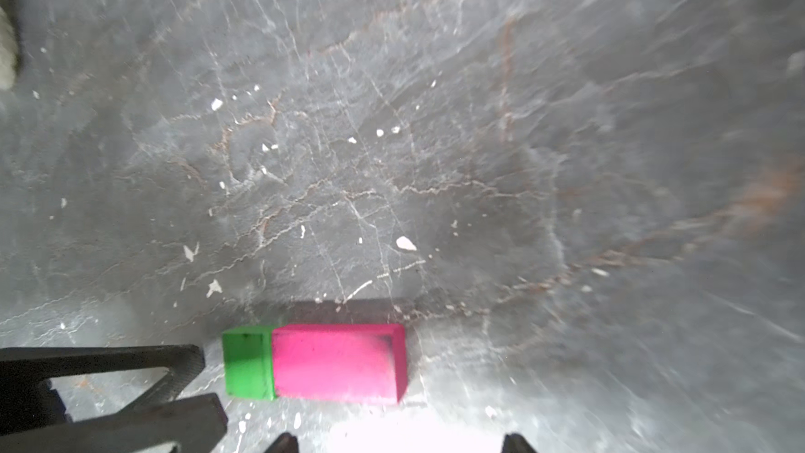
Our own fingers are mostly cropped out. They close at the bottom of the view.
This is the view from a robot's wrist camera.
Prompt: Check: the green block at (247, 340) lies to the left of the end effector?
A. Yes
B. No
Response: A. Yes

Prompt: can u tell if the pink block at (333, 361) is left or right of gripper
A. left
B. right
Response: A. left

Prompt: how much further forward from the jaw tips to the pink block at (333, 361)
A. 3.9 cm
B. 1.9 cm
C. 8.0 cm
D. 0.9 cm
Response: A. 3.9 cm

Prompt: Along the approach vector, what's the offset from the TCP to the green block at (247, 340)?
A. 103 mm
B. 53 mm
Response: B. 53 mm

